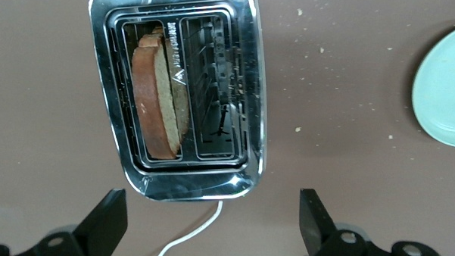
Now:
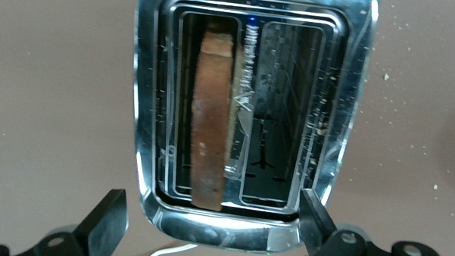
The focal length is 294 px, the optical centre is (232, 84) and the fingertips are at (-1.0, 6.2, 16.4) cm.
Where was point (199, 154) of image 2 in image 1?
[142, 112]
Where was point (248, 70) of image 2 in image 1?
[176, 55]
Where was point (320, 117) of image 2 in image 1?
[237, 80]
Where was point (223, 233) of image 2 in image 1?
[192, 187]
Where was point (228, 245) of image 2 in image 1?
[198, 196]
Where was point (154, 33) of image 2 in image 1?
[106, 42]
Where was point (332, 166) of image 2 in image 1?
[256, 115]
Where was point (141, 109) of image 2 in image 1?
[109, 99]
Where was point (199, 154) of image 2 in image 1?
[142, 113]
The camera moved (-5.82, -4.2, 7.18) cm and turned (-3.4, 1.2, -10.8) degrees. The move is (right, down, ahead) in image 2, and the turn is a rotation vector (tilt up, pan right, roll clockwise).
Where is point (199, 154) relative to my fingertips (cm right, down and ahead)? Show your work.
In image 1: (142, 112)
Lens distortion: small
Without the rotation = (142, 112) rotated by (3.4, -1.2, 10.8) degrees = (133, 77)
Disparity in y = 77 - 154 = -77 px
Pixels from centre = 77 - 84 = -7 px
Depth = (focal length * move down - pixels from centre * move ahead) / disparity = (294 * (-4.2) - (-7) * 7.18) / (-77) = (-1234.8 - (-50.26)) / (-77) = -1184.54 / (-77) = 15.4 cm
Right of the camera = (x - centre x) * depth / focal length = (199 - 232) * 15.4 / 294 = -1.7 cm
Down from the camera = (y - centre y) * depth / focal length = (154 - 84) * 15.4 / 294 = 3.7 cm
From the fingertips = (right, down, depth) - fingertips = (-1.7, 3.7, 15.4) - (-1.0, 6.2, 16.4) = (-0.7, -2.5, -1.0) cm
Between the fingers? no
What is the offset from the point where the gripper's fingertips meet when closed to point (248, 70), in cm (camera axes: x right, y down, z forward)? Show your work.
In image 1: (176, 55)
Lens distortion: small
Without the rotation = (176, 55) rotated by (3.4, -1.2, 10.8) degrees = (177, 26)
Disparity in x = 177 - 248 = -71 px
Pixels from centre = 177 - 232 = -55 px
Depth = (focal length * move right - pixels from centre * move ahead) / disparity = (294 * (-5.82) - (-55) * 7.18) / (-71) = (-1711.08 - (-394.9)) / (-71) = -1316.18 / (-71) = 18.5 cm
Right of the camera = (x - centre x) * depth / focal length = (248 - 232) * 18.5 / 294 = 1.0 cm
Down from the camera = (y - centre y) * depth / focal length = (70 - 84) * 18.5 / 294 = -0.9 cm
From the fingertips = (right, down, depth) - fingertips = (1.0, -0.9, 18.5) - (-1.0, 6.2, 16.4) = (2.0, -7.1, 2.1) cm
Between the fingers? no
